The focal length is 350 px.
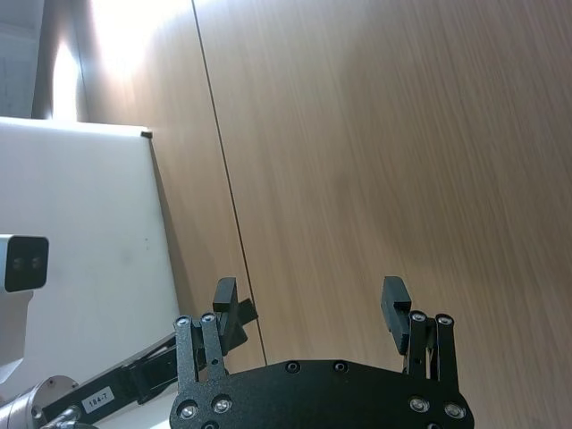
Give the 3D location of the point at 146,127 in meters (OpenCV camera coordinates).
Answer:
(-0.343, -0.219, 0.875)

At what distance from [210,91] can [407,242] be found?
16.96 inches

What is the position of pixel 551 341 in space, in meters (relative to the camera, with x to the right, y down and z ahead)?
(0.205, 0.097, 0.267)

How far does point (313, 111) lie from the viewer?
420 mm

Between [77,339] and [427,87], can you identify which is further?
[77,339]

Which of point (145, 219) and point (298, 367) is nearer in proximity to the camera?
point (298, 367)

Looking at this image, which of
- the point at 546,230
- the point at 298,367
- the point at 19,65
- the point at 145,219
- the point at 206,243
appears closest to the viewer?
the point at 298,367

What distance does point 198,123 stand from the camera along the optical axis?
0.66 m

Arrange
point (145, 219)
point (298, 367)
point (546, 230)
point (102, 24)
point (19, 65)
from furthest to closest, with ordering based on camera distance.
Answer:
point (19, 65)
point (102, 24)
point (145, 219)
point (546, 230)
point (298, 367)

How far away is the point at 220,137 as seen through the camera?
1.976 ft

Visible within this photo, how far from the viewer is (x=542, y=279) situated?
0.861 feet

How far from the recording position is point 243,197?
1.867 ft

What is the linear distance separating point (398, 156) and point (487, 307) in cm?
15.5

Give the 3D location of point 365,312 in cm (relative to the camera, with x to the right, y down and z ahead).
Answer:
(9.4, 11.2, 40.5)

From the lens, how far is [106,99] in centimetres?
109.6

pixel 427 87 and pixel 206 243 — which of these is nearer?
pixel 427 87

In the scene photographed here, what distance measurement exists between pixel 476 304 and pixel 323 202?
19.5 centimetres

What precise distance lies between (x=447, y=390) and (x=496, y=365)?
244 mm

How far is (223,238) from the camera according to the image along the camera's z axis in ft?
2.11

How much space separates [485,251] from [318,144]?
0.705ft

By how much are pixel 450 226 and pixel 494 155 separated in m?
0.07

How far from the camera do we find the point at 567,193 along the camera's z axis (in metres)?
0.24

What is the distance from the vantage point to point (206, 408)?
0.357 ft
